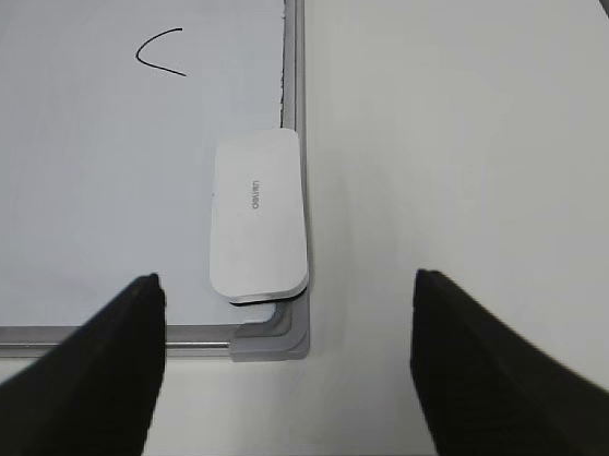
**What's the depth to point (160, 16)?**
Looks like 50.5 cm.

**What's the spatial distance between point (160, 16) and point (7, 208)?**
Just about 23.5 cm.

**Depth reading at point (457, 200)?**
Its depth is about 38.6 cm.

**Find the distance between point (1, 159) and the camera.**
Depth: 41.7 cm.

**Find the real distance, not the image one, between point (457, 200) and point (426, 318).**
About 29.1 cm apart.

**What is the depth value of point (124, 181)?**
Looks like 40.0 cm.

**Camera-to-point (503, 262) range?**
It's about 35.9 cm away.

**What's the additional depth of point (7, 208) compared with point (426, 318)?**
28.0 cm, approximately.

